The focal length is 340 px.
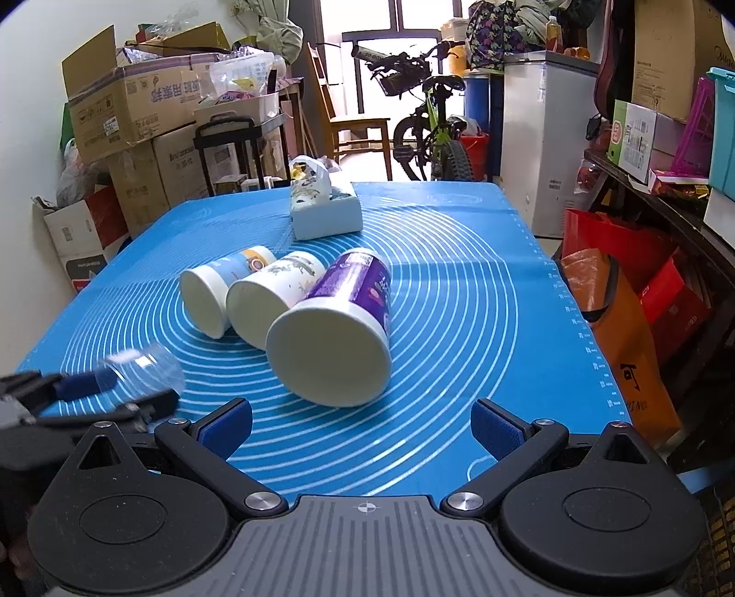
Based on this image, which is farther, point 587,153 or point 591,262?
point 587,153

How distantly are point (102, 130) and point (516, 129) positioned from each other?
5.423 feet

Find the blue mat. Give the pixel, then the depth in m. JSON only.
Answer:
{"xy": [460, 285], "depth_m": 0.333}

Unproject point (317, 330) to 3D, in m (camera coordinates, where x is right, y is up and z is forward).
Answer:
(-0.028, -0.004, 0.198)

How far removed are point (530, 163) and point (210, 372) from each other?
147.1 cm

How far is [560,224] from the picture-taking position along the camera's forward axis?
125.6 cm

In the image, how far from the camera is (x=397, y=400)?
0.767 ft

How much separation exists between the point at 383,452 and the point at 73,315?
46.1 centimetres

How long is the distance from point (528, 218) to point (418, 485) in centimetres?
148.5

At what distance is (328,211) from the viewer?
16.30 inches

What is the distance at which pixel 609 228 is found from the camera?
77.0 cm

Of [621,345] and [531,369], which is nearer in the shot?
[531,369]

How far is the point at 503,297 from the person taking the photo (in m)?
0.313

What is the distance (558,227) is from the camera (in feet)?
4.162

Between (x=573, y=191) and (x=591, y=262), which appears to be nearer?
(x=591, y=262)

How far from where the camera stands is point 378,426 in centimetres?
21.8

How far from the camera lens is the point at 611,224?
774mm

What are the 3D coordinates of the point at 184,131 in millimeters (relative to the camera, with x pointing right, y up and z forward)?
(-514, 548, 773)
